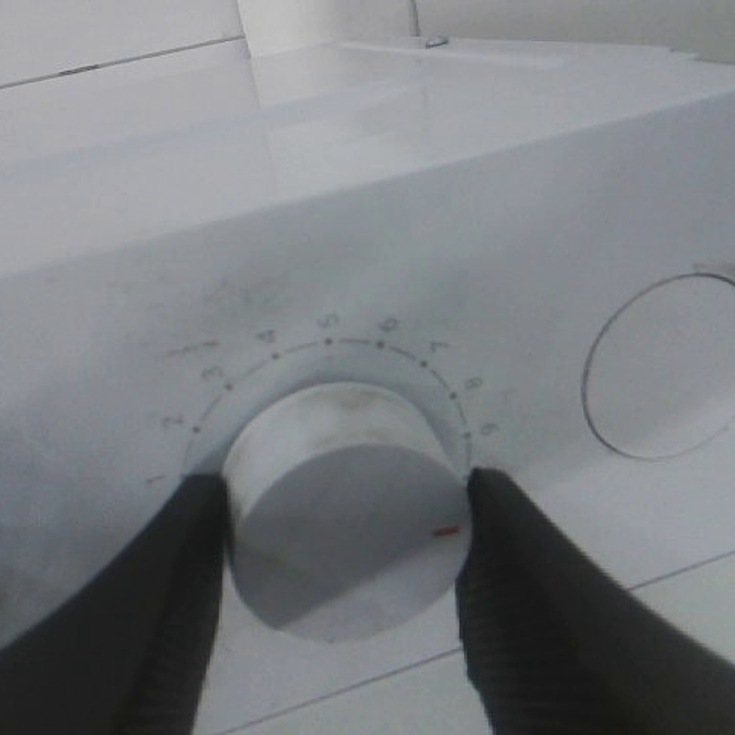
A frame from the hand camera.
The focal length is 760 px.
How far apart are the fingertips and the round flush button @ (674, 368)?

6.5 cm

